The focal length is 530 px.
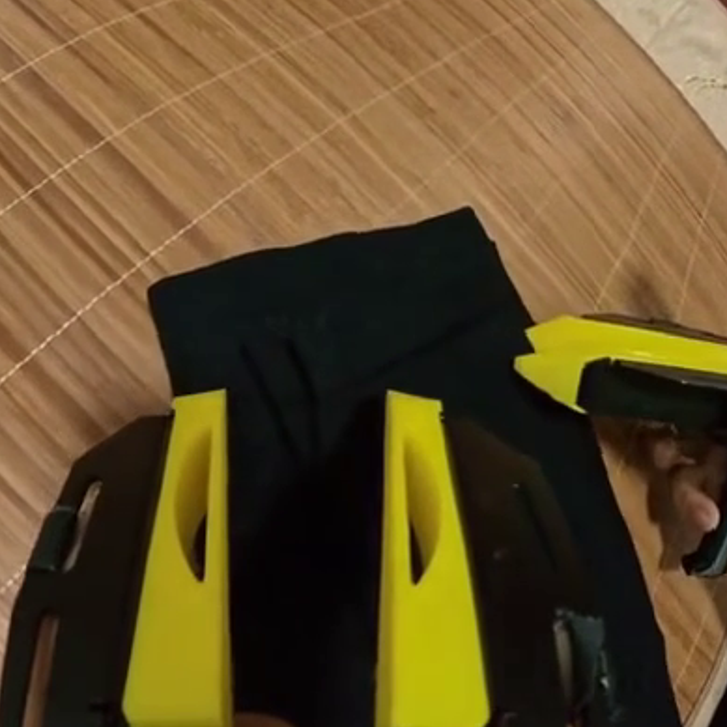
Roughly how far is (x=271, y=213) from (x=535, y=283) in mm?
186

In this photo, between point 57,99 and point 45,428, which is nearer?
point 45,428

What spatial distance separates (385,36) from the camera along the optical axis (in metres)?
0.369

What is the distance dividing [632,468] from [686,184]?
386 millimetres

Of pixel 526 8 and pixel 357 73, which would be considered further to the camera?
pixel 526 8

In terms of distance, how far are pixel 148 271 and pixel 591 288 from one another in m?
0.313

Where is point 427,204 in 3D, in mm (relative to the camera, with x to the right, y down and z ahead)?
(41, -101, 328)

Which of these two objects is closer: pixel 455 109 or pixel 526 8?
pixel 455 109

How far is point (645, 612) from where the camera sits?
0.306 m

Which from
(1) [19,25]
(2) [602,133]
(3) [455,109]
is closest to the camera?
(1) [19,25]

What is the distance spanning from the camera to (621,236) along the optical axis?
42.8 cm

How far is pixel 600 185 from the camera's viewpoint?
43.8cm

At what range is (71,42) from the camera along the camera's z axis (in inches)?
9.69

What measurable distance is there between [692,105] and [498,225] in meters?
0.551

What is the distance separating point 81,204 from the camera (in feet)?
0.744

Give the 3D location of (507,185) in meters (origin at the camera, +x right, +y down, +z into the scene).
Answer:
(0.107, -0.130, 0.373)

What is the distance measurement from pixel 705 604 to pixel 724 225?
1.451 ft

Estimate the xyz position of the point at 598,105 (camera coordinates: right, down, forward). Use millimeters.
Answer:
(249, -269, 493)

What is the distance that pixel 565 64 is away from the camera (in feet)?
1.610

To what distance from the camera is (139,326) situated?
226 millimetres

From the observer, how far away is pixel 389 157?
32.7cm

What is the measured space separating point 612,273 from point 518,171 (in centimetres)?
11.1

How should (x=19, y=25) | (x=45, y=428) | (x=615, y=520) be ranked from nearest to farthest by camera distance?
1. (x=45, y=428)
2. (x=19, y=25)
3. (x=615, y=520)
